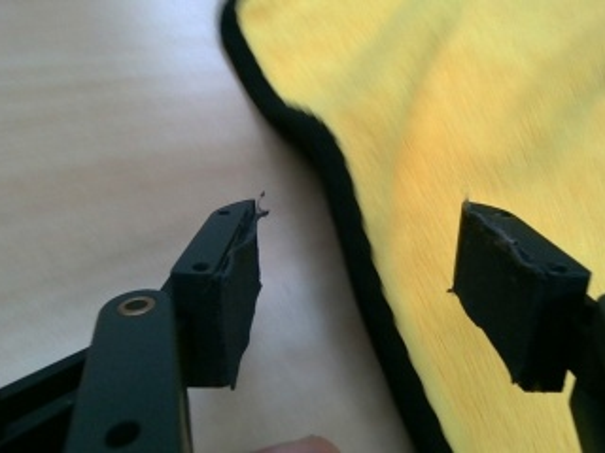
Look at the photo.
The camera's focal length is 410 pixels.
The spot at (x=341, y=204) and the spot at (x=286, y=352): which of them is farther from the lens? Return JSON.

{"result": "spot at (x=341, y=204)"}

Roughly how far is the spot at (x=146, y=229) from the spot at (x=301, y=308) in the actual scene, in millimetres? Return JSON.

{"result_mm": 56}

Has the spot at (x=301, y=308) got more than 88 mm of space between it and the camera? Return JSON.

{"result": true}

